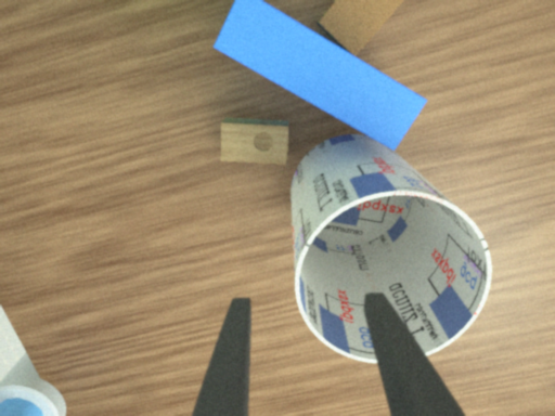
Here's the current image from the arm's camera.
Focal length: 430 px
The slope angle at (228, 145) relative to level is 0 degrees.
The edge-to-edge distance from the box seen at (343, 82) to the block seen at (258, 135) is 3.2 cm.
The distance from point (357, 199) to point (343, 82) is 9.1 cm.
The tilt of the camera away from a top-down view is 20 degrees.
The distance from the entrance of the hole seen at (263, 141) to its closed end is 0.4 cm.
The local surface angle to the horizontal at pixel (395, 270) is 90 degrees.
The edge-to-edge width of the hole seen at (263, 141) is 1.7 cm.
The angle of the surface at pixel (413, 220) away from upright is 0 degrees.
